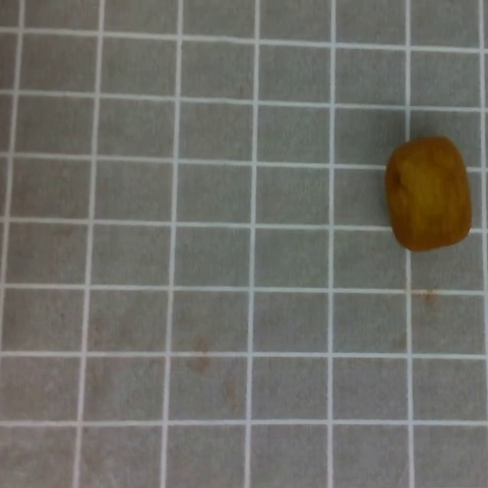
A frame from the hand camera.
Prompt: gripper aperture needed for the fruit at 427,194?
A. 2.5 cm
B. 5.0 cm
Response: B

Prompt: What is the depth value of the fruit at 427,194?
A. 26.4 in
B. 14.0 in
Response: B

